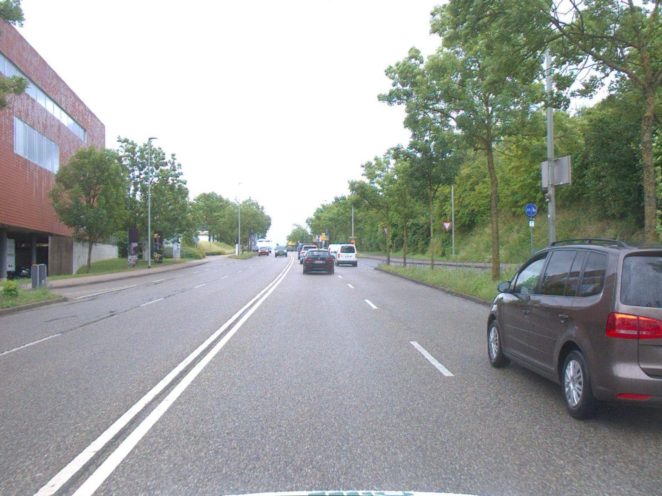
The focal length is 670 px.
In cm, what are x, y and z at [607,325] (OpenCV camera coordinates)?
(233, 62, 565)

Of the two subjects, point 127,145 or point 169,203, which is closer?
point 127,145

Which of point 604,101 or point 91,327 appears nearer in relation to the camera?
point 91,327

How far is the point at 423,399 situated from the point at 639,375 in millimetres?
2272

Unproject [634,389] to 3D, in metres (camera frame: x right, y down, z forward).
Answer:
(2.36, 1.05, 5.21)

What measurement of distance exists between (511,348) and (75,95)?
65920mm

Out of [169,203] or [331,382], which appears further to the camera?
[169,203]

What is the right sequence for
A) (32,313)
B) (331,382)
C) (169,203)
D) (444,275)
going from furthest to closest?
(169,203)
(444,275)
(32,313)
(331,382)

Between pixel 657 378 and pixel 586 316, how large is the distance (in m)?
1.18

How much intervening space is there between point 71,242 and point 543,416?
187ft

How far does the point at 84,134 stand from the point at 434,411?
71554 millimetres

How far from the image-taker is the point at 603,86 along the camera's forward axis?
1487cm

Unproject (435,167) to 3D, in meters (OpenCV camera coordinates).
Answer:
(5.28, -3.88, 33.93)

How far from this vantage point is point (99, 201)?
47881mm

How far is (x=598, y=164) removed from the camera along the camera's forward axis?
1286 inches

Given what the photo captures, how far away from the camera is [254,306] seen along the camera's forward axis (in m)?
16.7

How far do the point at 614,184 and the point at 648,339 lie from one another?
28.2 metres

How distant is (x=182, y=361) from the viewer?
29.6 feet

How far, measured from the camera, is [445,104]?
23.1m

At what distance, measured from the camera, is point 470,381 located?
7794 mm

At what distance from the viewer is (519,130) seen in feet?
69.5

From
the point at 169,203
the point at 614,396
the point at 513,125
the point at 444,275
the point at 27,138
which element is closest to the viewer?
the point at 614,396

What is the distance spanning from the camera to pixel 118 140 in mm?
59006
